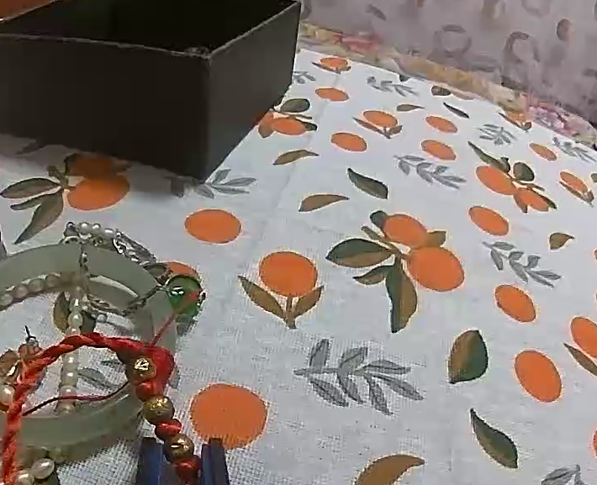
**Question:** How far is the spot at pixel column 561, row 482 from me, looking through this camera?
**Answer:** The spot at pixel column 561, row 482 sits about 13.6 cm away.

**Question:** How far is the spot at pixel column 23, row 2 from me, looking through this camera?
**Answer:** The spot at pixel column 23, row 2 sits about 105.7 cm away.

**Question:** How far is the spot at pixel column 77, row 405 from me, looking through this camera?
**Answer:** The spot at pixel column 77, row 405 sits about 12.7 cm away.

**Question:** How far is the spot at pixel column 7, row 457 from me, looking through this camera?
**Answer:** The spot at pixel column 7, row 457 sits about 10.7 cm away.

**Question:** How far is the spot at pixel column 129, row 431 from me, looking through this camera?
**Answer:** The spot at pixel column 129, row 431 sits about 12.5 cm away.

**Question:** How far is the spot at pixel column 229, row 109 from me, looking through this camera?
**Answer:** The spot at pixel column 229, row 109 sits about 22.3 cm away.

